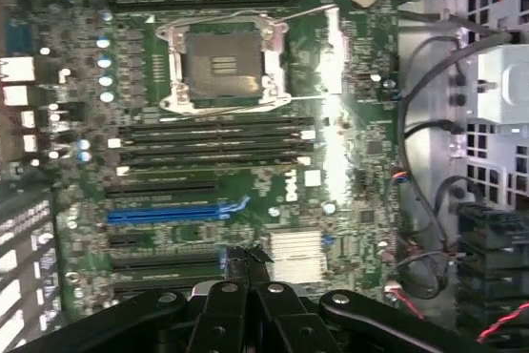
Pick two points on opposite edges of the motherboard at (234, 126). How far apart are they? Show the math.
Real span ≈ 28.9 cm
Edges: (30, 137), (394, 119)
Apparent span = √((394 - 30)² + (137 - 119)²) = 364 px
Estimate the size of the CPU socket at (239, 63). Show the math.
Real span ≈ 8.5 cm
Edges: (170, 67), (280, 62)
Apparent span = √((280 - 170)² + (67 - 62)²) = 110 px
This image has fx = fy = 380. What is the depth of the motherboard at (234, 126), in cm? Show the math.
Distance = focal length · real span / apparent span = 380 · 28.9 / 364 = 30.2 cm
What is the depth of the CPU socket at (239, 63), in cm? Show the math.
Distance = focal length · real span / apparent span = 380 · 8.5 / 110 = 29.4 cm
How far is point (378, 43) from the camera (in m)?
0.303
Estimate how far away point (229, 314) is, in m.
0.089
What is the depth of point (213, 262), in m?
0.310
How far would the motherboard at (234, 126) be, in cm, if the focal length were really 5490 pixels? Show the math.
Distance = focal length · real span / apparent span = 5490 · 28.9 / 364 = 435.9 cm
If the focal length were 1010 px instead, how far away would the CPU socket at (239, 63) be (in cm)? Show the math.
Distance = focal length · real span / apparent span = 1010 · 8.5 / 110 = 78.0 cm
